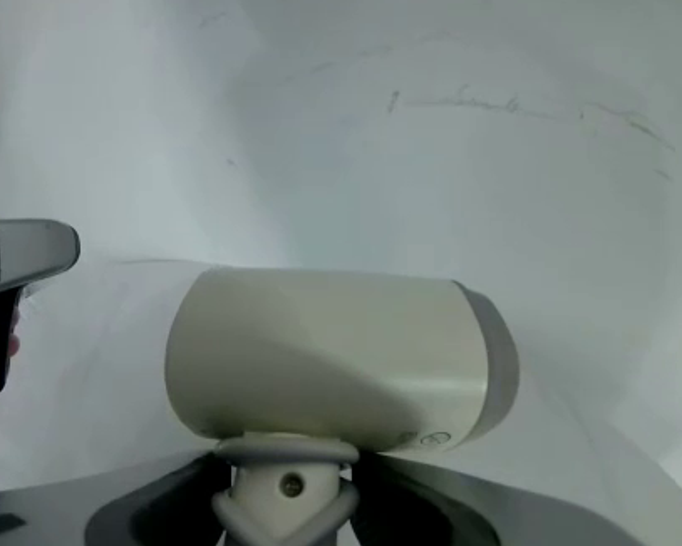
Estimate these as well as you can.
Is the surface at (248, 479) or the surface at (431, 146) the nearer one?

The surface at (248, 479).

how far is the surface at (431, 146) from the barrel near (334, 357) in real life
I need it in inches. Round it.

~7 inches.

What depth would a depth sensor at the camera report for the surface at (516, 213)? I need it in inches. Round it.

~7 inches.

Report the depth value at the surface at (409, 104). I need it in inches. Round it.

~7 inches.

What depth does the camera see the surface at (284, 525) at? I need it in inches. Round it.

~2 inches.

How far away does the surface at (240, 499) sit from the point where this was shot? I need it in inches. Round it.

~2 inches.

